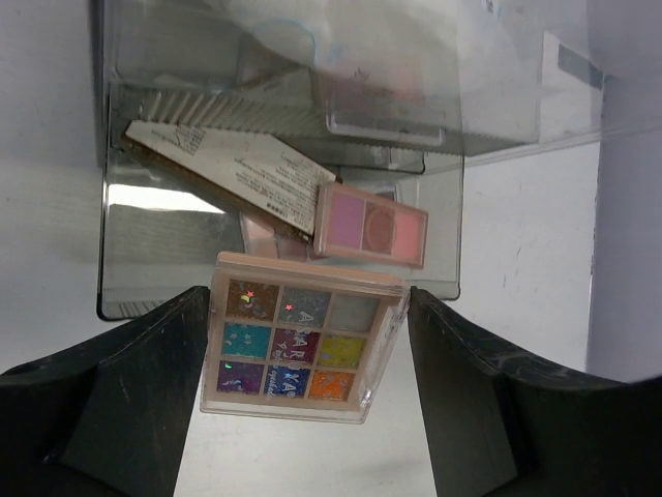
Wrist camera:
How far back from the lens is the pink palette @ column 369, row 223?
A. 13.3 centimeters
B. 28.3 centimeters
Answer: B. 28.3 centimeters
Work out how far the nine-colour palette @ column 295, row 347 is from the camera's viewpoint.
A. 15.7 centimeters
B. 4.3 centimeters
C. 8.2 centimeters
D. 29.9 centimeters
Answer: A. 15.7 centimeters
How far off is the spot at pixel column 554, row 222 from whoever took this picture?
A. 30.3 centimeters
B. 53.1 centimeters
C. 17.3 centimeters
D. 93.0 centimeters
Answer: B. 53.1 centimeters
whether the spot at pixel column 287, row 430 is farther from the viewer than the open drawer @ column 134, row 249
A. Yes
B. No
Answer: A. Yes
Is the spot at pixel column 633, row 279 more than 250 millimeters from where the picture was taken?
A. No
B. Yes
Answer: B. Yes
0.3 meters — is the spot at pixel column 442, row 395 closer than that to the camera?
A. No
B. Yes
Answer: B. Yes
